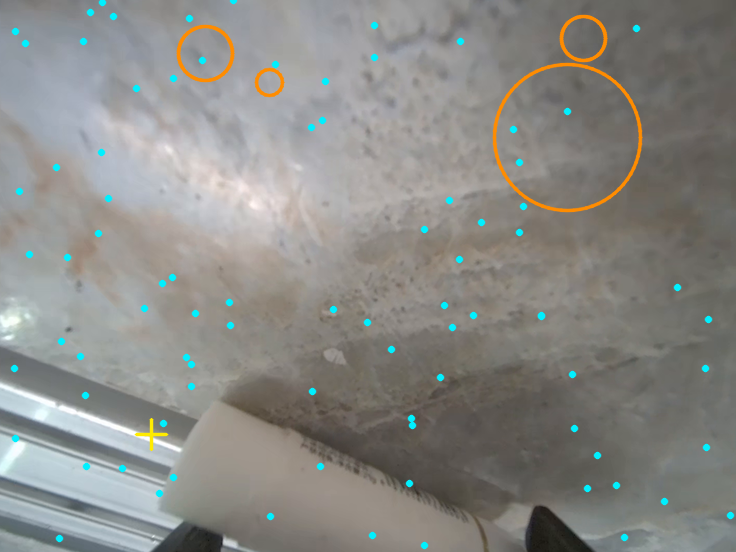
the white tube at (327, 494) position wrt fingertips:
1 cm left / 2 cm up / 1 cm back.
